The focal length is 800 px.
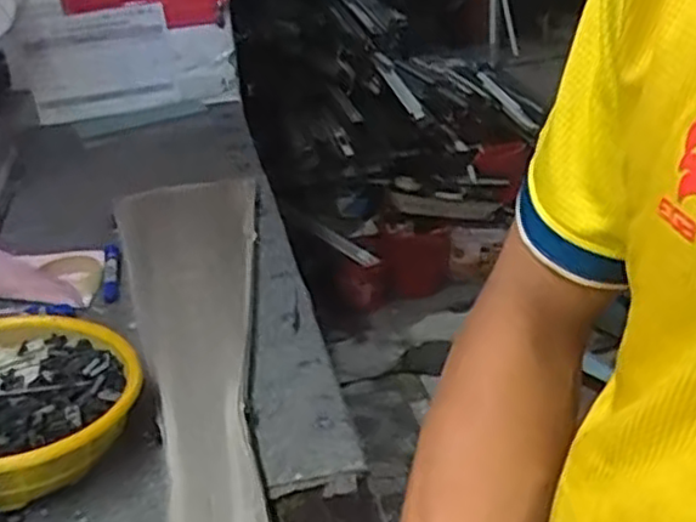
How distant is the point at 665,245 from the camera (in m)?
0.273

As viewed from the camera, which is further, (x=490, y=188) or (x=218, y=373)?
(x=490, y=188)

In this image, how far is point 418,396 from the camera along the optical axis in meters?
2.342

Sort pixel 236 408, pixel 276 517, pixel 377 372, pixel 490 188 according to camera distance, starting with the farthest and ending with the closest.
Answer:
pixel 490 188
pixel 377 372
pixel 236 408
pixel 276 517

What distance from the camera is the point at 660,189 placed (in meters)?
0.275

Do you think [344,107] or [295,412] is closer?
[295,412]

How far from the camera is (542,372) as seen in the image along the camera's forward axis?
0.397 m

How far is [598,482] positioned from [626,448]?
0.024 meters

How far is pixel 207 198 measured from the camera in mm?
1221

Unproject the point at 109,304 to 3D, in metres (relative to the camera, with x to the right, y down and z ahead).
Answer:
(-0.293, 0.053, 0.972)

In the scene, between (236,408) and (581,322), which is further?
(236,408)

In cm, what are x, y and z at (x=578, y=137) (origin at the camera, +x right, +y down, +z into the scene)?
(10.0, -5.4, 35.3)

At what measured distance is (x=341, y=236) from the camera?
9.164 feet

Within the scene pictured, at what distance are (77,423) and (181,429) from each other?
10.0 centimetres

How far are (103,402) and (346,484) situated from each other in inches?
8.78

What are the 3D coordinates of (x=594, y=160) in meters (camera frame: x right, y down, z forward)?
(0.106, -0.043, 0.348)

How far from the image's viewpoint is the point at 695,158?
0.834 feet

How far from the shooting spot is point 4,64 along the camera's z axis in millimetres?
1577

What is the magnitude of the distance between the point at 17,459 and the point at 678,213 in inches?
20.28

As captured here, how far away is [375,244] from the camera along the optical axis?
278.5 cm

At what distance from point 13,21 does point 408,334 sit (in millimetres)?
1613

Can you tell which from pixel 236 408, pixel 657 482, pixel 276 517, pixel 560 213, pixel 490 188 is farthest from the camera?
pixel 490 188

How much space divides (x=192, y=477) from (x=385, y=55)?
6.831 ft
